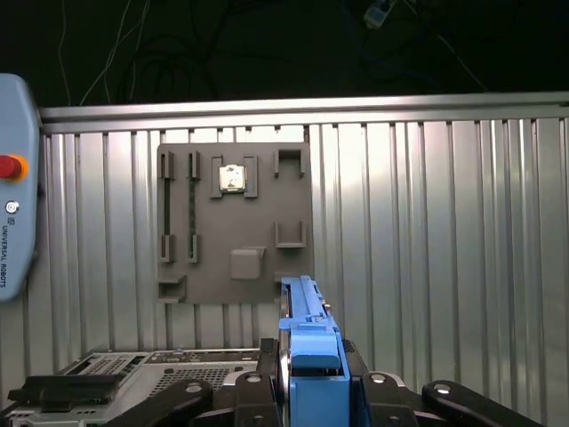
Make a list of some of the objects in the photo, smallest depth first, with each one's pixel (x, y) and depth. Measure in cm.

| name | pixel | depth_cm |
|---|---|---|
| black plastic part | [174, 406] | 9.4 |
| black plastic part | [454, 402] | 9.9 |
| black plastic part | [52, 393] | 32.8 |
| black plastic part | [171, 290] | 45.3 |
| black plastic part | [194, 158] | 45.5 |
| black plastic part | [166, 159] | 45.7 |
| black plastic part | [282, 155] | 46.2 |
| silver CPU chip | [232, 177] | 46.5 |
| black plastic part | [217, 161] | 46.9 |
| black plastic part | [250, 162] | 46.9 |
| black plastic part | [298, 233] | 47.6 |

